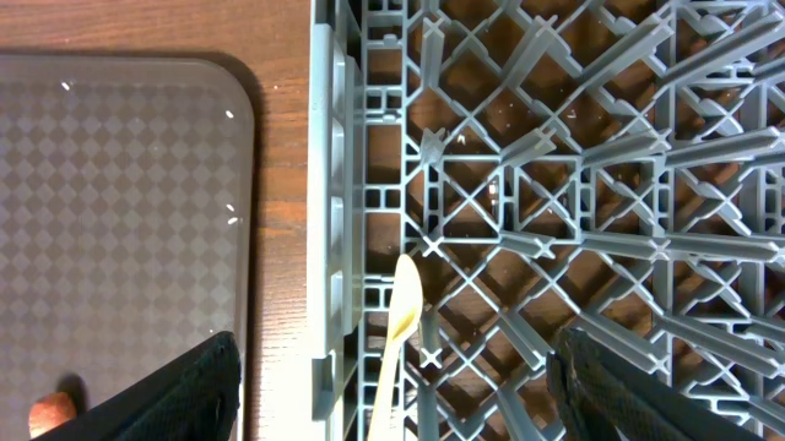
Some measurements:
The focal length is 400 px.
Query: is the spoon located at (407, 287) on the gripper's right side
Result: Yep
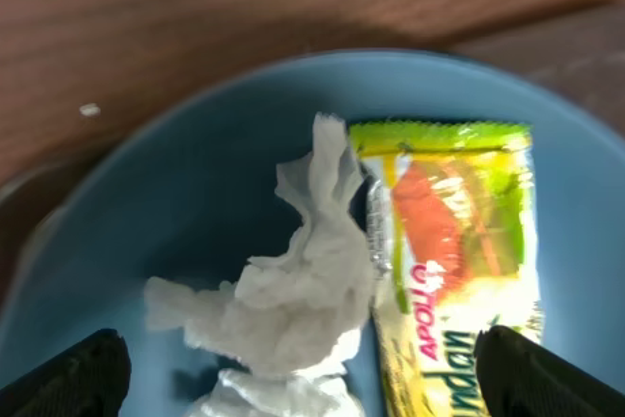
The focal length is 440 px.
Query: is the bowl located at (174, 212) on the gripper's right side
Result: Nope
